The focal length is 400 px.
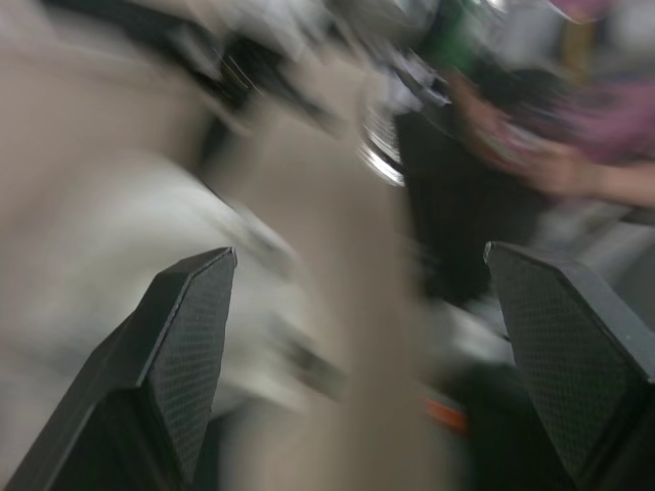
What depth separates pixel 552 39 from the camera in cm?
33.8

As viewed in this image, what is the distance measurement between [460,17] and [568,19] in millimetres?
84

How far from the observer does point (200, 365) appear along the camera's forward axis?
0.07m

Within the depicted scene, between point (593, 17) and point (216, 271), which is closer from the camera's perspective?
point (216, 271)

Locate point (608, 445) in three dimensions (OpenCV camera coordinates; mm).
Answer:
(42, 31, 61)

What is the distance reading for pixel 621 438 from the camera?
0.192ft

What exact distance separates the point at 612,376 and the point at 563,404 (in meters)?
0.01

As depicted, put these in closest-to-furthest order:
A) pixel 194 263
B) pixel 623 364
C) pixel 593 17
pixel 623 364, pixel 194 263, pixel 593 17

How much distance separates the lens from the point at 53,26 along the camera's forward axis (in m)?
0.31

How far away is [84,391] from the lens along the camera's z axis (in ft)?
0.19

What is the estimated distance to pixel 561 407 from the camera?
0.230 ft

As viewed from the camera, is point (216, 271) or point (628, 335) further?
point (216, 271)

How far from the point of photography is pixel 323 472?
0.668 feet

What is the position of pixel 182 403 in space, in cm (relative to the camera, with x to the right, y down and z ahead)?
(-2.4, 2.7, 6.6)

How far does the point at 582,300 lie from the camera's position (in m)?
0.07

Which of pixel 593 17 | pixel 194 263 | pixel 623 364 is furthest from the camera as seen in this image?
pixel 593 17

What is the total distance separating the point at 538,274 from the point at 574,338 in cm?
1.5

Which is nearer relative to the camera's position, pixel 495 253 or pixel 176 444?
pixel 176 444

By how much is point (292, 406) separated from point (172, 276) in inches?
6.47

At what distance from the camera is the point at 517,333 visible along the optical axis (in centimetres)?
8.8

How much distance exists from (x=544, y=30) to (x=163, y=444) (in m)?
0.40

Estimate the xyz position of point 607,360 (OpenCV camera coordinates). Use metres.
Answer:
(0.042, 0.018, 0.060)
